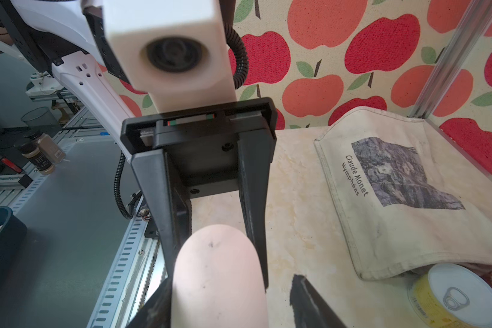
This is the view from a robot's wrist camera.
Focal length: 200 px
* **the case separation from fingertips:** 16 mm
